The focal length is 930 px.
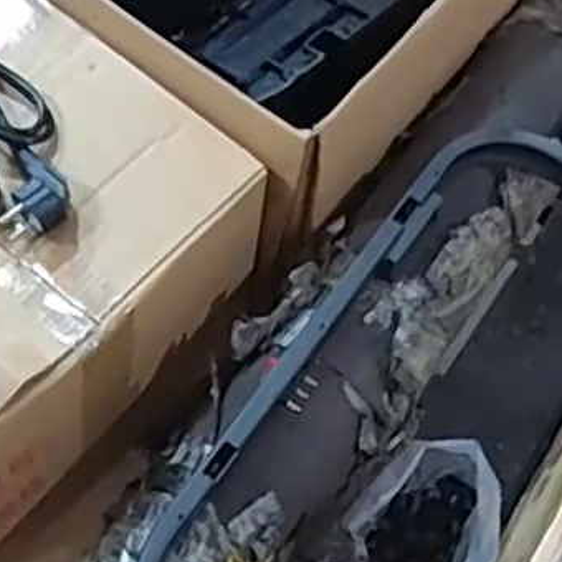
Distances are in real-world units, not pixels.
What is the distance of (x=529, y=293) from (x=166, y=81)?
446 millimetres

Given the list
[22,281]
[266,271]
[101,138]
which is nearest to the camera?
[22,281]

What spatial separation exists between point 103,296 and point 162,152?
4.74 inches

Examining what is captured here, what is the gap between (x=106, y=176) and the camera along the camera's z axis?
0.656 m

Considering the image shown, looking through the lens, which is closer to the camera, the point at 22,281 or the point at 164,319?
the point at 22,281

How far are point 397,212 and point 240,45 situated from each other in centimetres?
20.8

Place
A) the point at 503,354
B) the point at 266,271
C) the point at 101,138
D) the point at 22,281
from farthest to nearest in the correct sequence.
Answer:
1. the point at 503,354
2. the point at 266,271
3. the point at 101,138
4. the point at 22,281

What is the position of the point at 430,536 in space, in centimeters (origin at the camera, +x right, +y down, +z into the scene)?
(12.5, 21.4, 78.6)

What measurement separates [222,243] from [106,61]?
16.9cm

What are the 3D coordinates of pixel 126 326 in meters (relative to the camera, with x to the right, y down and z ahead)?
(-0.104, 0.030, 0.619)

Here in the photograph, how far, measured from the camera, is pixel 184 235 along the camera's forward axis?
62.9 cm

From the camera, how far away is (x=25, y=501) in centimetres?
67.3

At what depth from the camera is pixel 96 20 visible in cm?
71.0

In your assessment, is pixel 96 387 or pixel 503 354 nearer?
pixel 96 387

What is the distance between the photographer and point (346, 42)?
75.9 cm

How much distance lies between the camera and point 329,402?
0.657 metres

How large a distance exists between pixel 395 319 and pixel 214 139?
7.37 inches

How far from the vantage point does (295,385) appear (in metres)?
0.635

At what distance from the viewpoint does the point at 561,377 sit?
2.977 ft

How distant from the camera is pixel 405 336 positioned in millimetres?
693

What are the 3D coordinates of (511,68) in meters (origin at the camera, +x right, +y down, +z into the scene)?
(0.201, -0.185, 0.820)

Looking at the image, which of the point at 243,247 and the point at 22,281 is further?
the point at 243,247

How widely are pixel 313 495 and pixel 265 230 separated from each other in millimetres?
207
